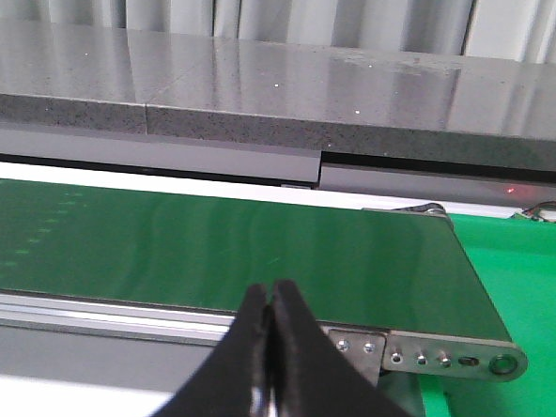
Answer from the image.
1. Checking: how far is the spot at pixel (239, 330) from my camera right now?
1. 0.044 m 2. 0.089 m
2.
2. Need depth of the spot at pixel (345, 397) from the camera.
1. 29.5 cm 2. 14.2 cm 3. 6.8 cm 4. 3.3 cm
3.
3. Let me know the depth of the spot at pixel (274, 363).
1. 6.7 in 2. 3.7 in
2.
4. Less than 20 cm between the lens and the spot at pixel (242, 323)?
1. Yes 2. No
1.
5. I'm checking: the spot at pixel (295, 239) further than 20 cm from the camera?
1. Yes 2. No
1.
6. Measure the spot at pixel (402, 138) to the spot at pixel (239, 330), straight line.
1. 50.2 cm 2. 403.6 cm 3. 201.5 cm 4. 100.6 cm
1.
